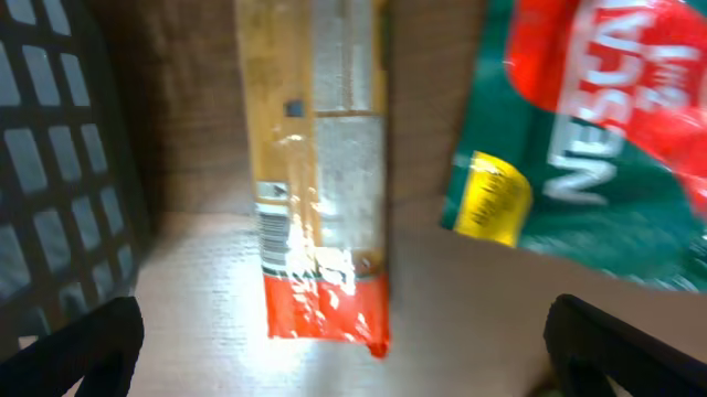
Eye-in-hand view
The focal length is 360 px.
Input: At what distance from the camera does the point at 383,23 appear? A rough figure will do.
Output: 20 centimeters
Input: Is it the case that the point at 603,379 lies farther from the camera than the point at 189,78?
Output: no
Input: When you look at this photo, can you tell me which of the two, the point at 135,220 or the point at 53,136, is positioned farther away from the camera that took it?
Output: the point at 135,220
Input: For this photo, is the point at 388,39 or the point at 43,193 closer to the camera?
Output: the point at 43,193
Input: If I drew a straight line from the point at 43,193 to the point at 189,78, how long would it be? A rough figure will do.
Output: 11 centimeters
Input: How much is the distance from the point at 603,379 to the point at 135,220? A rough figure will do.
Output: 25 centimeters
